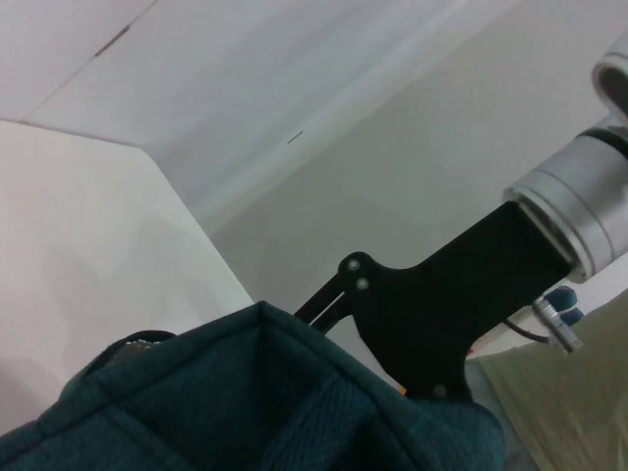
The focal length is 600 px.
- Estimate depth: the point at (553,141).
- 58.1 in
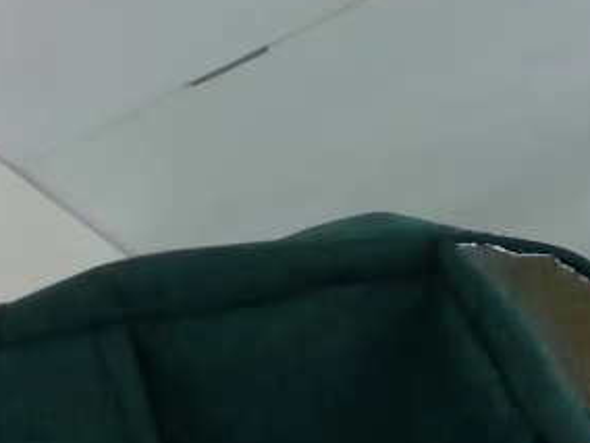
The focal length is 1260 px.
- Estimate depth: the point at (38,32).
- 21.6 in
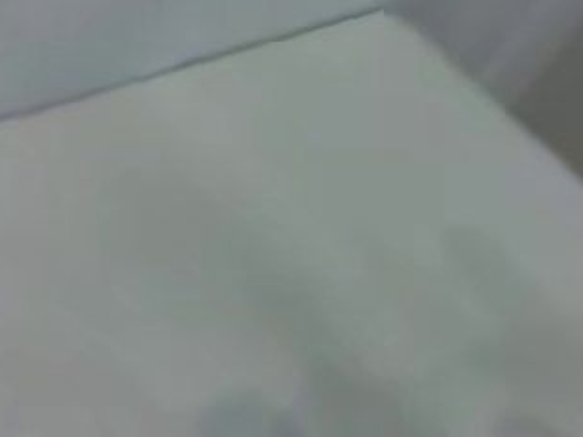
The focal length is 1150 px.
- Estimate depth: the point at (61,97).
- 21.1 in
